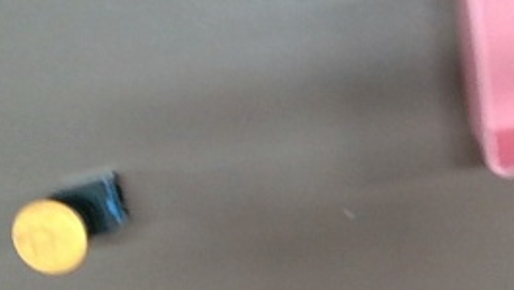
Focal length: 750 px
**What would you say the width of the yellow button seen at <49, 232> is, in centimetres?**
4.1

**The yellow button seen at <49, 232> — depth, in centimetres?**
38.6

